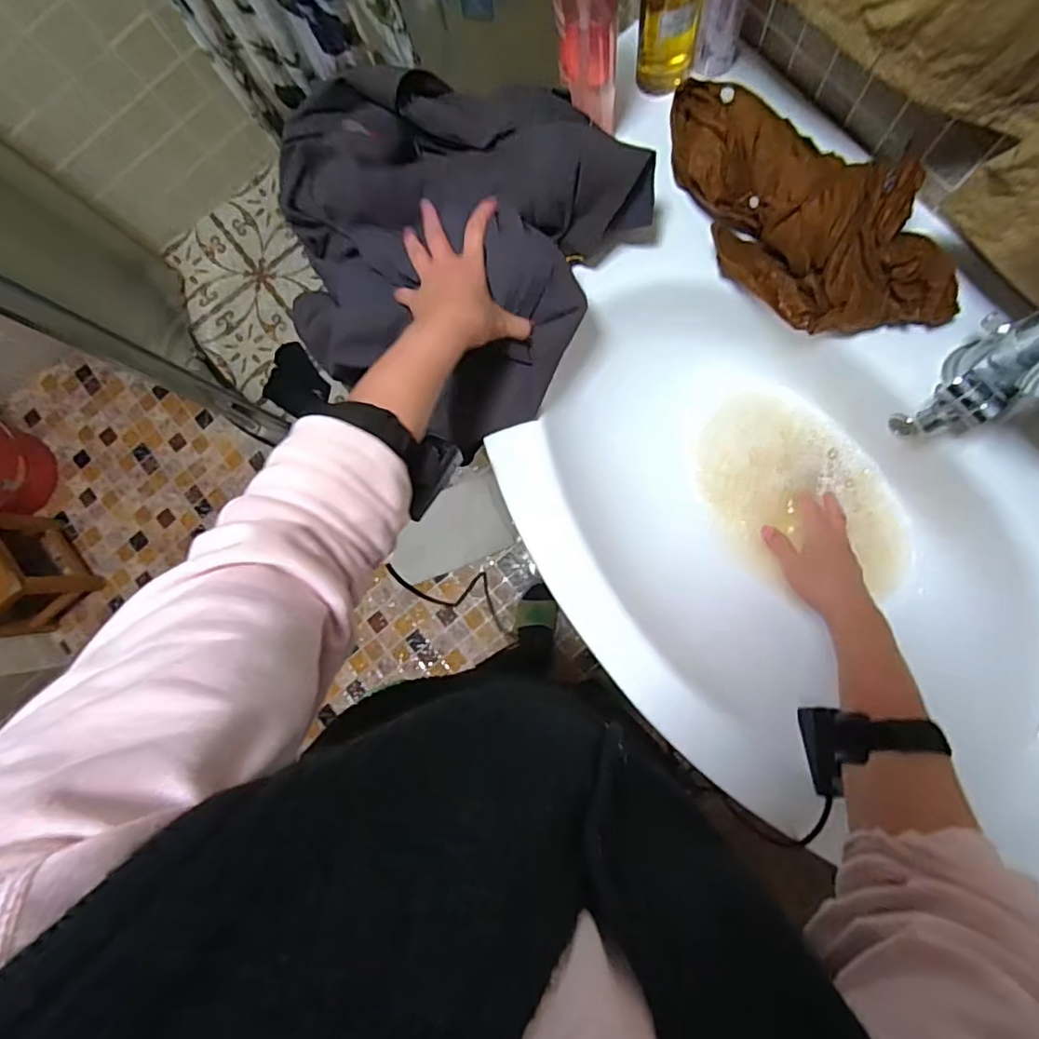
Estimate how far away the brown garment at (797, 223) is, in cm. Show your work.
Opposite edges: (670, 160), (958, 286)
True span ≈ 28.1 cm
Span in pixels = √((958 − 670)² + (286 − 160)²) = 314 px
Focal length ≈ 570 px
Depth = focal length × true span / span in pixels = 570 × 28.1 / 314 = 51.0 cm
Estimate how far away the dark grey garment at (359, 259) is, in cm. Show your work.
Opposite edges: (525, 85), (344, 386)
True span ≈ 34.4 cm
Span in pixels = √((525 − 344)² + (386 − 85)²) = 351 px
Depth = focal length × true span / span in pixels = 570 × 34.4 / 351 = 55.9 cm
